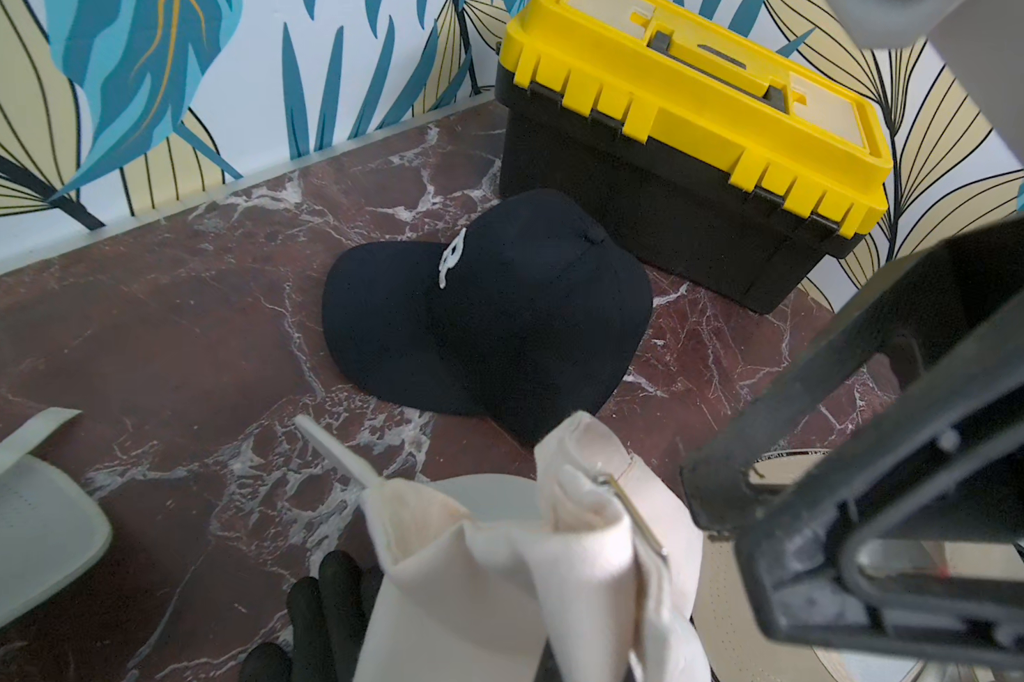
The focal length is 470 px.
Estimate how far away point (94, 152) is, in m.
0.345
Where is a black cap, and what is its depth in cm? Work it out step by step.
Pixel: (497, 324)
Edges: (347, 376), (648, 280)
Span in the image = sqrt((648 - 347)^2 + (376 - 280)^2) = 316 px
Actual span: about 22.8 cm
Depth = focal length * actual span / span in the image = 470 * 22.8 / 316 = 33.9 cm
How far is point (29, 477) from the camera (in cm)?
25.1
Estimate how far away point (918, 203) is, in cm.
52.2
